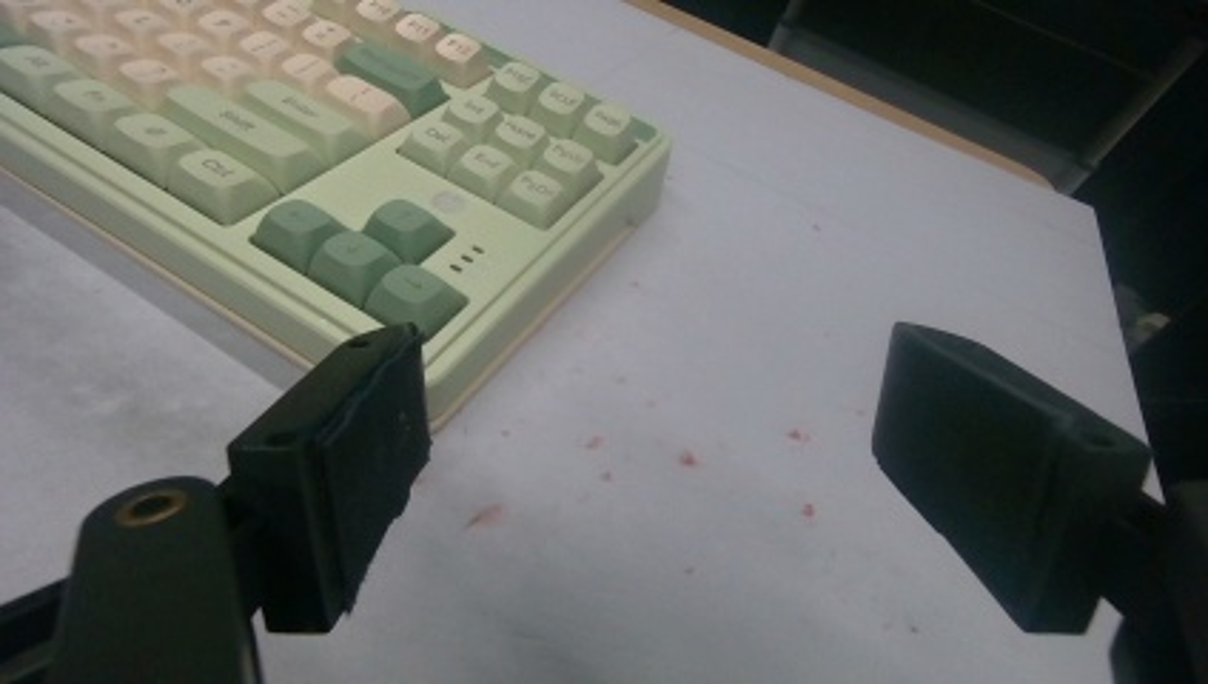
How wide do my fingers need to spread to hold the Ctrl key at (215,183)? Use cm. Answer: Somewhere near 1.5 centimetres.
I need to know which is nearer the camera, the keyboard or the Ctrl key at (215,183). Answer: The Ctrl key, I think.
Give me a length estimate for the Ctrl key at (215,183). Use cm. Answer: close to 2.2 centimetres
